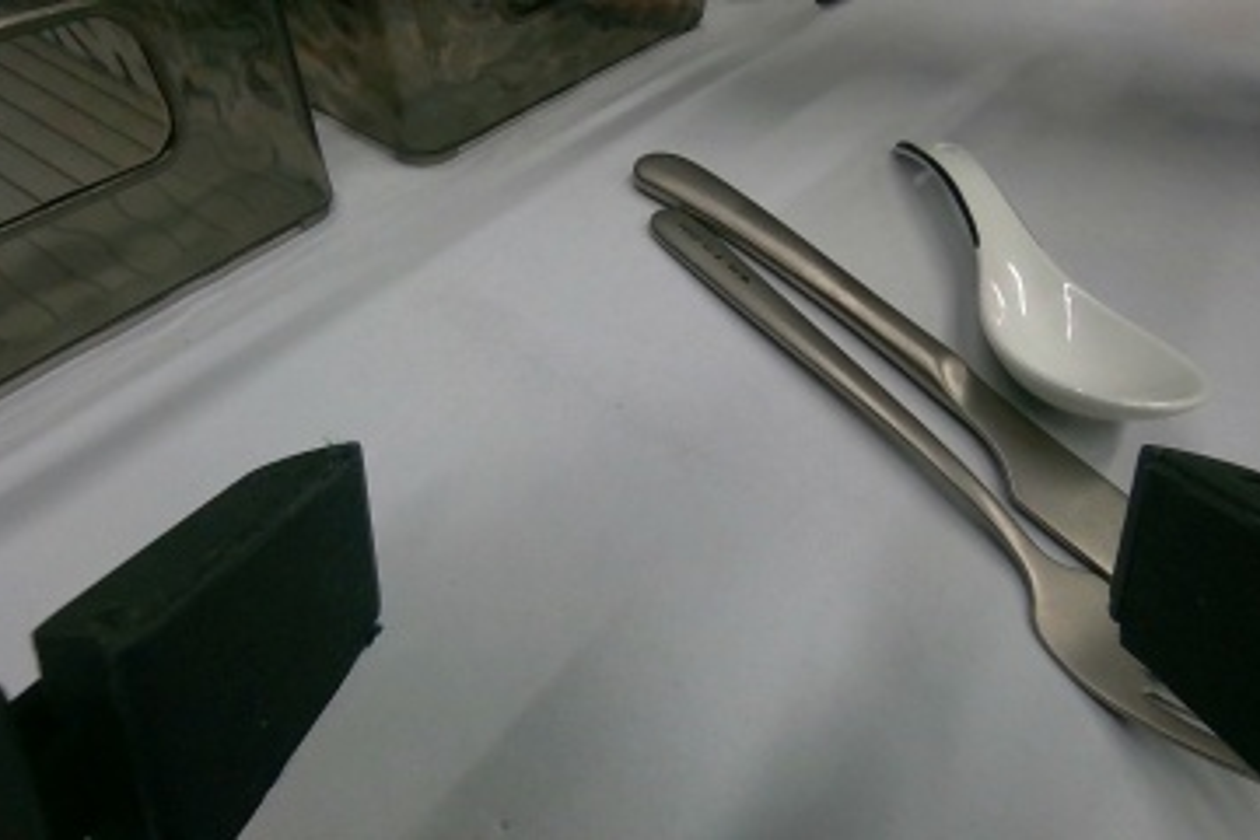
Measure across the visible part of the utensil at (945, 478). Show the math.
Physical size ≈ 15.4 cm
Endpoints: (713, 232), (1208, 757)
Size in pixels = √((1208 - 713)² + (757 - 232)²) = 722 px
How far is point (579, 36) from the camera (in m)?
0.24
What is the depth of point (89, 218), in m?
0.15
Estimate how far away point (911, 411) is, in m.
0.17
